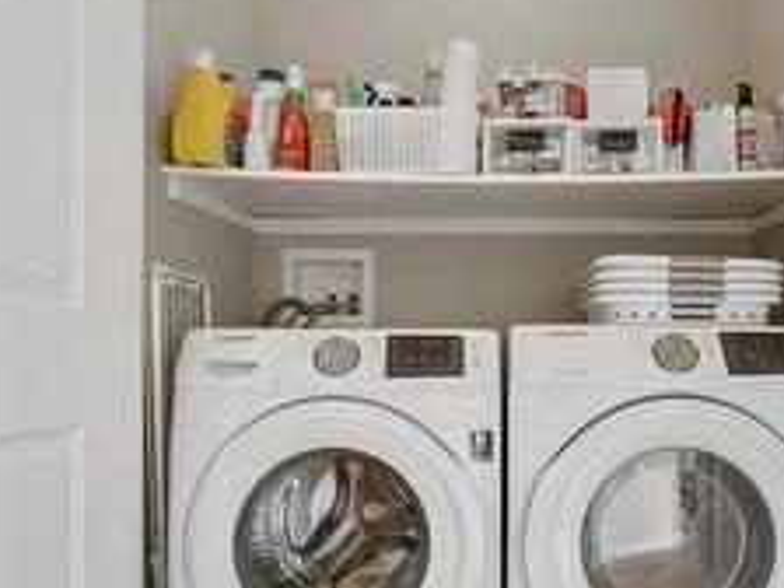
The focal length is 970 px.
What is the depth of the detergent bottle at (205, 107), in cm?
188.0
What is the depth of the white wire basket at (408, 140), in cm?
209.4
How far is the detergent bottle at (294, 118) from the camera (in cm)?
205.3
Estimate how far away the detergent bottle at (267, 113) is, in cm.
203.7
